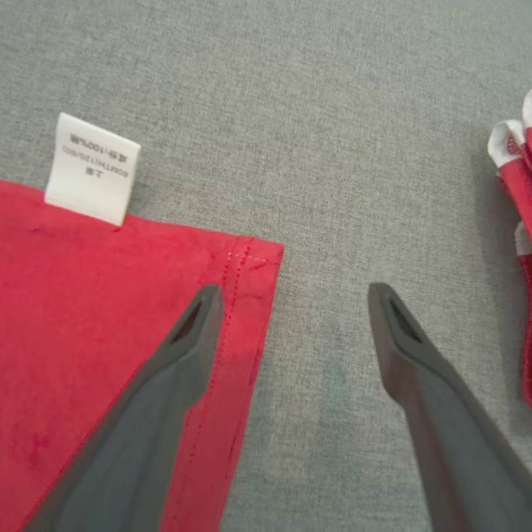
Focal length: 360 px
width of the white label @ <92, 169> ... 2.7 centimeters
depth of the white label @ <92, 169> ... 12.1 centimeters
